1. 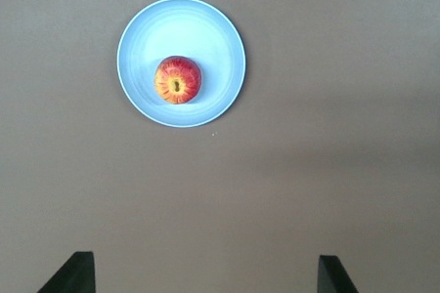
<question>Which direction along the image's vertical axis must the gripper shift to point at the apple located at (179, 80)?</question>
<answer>up</answer>
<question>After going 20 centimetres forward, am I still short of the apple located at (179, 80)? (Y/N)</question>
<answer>Y</answer>
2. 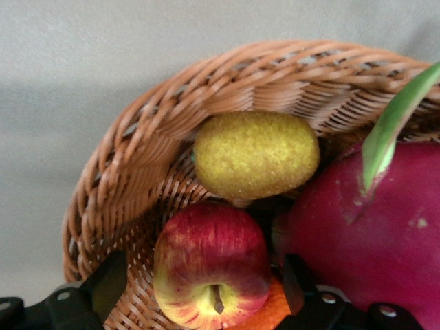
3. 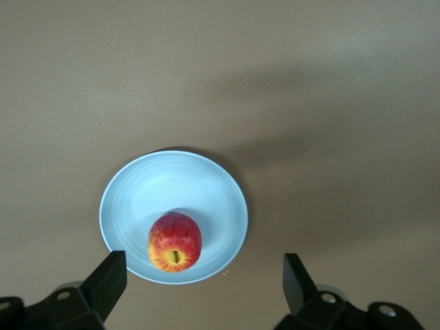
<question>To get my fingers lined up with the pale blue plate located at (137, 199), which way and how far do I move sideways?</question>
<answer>10.7 centimetres to the left</answer>
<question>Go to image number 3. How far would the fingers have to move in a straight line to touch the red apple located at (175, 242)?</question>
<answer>approx. 16.7 centimetres</answer>
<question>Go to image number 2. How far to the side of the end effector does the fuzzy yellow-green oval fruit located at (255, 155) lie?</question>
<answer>2.6 centimetres to the right</answer>
